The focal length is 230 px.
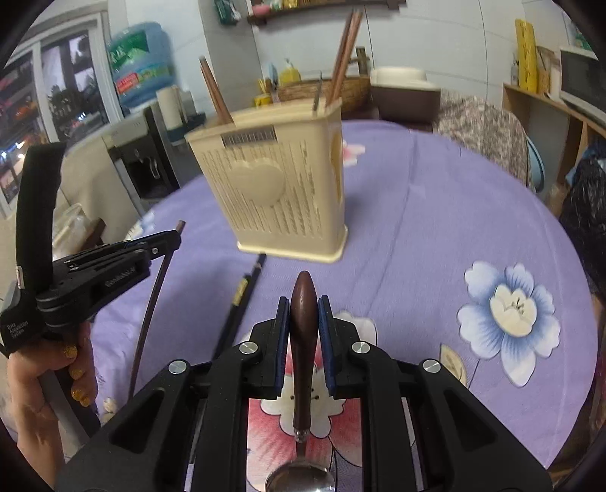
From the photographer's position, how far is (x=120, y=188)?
845mm

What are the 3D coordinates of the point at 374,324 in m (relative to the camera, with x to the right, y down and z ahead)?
(0.064, 0.073, 0.196)

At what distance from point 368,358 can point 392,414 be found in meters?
0.026

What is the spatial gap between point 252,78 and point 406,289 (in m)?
1.206

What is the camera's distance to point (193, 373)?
0.215 feet

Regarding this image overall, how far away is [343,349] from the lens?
8.1 centimetres

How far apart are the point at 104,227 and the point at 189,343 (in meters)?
0.538

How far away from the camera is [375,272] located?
0.781 ft

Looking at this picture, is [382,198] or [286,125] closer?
[286,125]

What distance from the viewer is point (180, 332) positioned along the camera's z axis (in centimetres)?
22.0

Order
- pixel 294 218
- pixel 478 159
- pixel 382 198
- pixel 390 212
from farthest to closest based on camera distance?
pixel 478 159
pixel 382 198
pixel 390 212
pixel 294 218

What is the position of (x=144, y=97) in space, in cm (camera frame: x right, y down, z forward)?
(-64.9, -59.8, 64.1)

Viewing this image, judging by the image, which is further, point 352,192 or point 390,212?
point 352,192

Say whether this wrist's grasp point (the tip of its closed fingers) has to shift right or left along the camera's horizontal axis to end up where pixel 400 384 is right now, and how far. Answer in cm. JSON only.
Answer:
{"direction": "right", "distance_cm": 3.2}

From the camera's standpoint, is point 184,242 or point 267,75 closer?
point 184,242

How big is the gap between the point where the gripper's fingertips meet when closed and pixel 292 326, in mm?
19

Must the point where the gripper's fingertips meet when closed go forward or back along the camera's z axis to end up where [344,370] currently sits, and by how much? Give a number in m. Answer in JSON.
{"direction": "back", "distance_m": 0.058}

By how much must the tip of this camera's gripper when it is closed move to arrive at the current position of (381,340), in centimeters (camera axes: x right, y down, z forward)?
(6.8, 4.8, 5.4)

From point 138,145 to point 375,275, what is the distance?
99.9 centimetres

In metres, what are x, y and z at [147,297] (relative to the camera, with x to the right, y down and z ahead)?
(-0.216, 0.074, 0.264)

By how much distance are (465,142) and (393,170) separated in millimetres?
437

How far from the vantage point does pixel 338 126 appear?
183 mm

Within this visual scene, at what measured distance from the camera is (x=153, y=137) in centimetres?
68.7

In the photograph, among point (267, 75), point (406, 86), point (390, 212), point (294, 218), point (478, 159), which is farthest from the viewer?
point (267, 75)

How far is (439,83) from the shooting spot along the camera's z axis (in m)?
0.777

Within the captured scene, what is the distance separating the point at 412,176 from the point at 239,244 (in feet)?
0.991

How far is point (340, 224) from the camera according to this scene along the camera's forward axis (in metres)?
0.249
